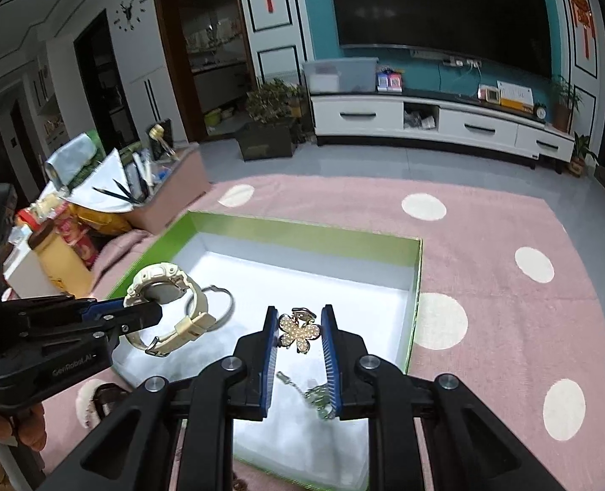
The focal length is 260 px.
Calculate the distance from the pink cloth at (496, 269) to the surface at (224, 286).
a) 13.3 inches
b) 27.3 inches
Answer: a
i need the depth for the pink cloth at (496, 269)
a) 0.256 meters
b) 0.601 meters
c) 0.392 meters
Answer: a
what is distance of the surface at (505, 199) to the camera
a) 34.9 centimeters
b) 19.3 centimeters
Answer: a
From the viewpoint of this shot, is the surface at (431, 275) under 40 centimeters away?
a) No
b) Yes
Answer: b
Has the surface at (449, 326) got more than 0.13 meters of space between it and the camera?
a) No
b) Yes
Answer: b
